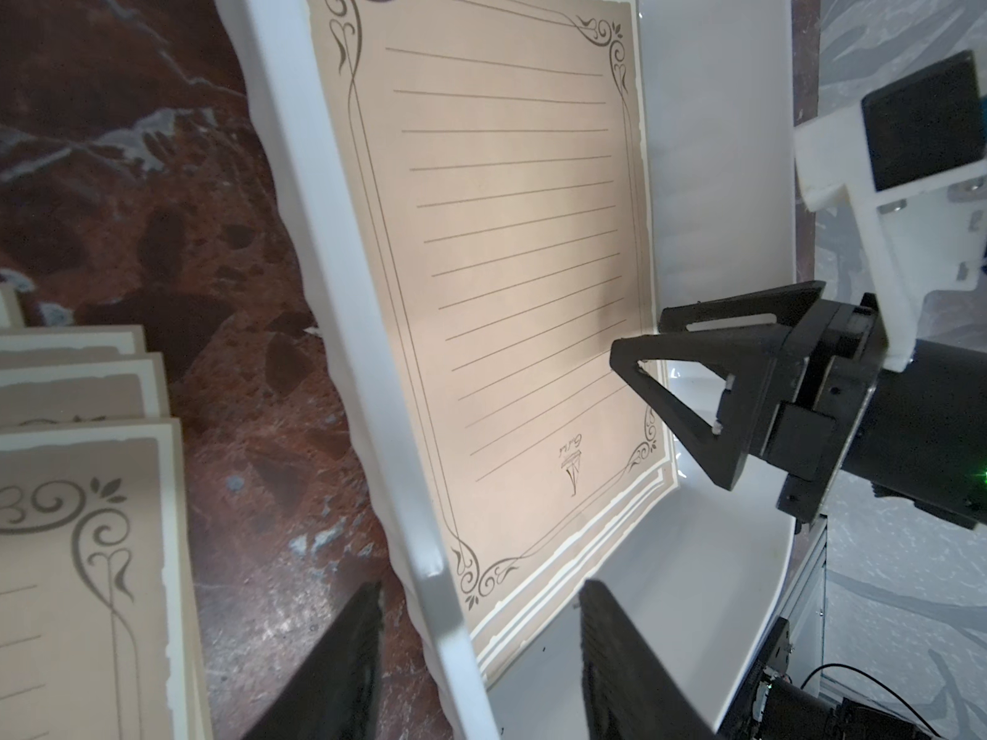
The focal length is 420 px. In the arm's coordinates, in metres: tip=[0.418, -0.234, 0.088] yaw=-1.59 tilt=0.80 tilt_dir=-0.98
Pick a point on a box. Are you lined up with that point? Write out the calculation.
Box: pixel (720, 161)
Where the gripper would land if lowered straight down: (353, 508)
Error right in the picture ≈ 0.190 m
Error up in the picture ≈ 0.150 m
Picture right, in the arm's axes = (cos(yaw), sin(yaw)) = (cos(-1.59), sin(-1.59)) = (-0.019, -1.000)
Picture up, in the arm's axes = (-sin(yaw), cos(yaw)) = (1.000, -0.019)
Move = error right · picture right + error up · picture up = 0.190 · (-0.019, -1.000) + 0.150 · (1.000, -0.019) = (0.146, -0.193) m
Target = tip + move = (0.418, -0.234) + (0.146, -0.193) = (0.564, -0.427) m
Distance to move = √(0.146² + (-0.193)²) = 0.242 m
Lined up (within 0.02 m)? 0.242 ≥ 0.02, so no
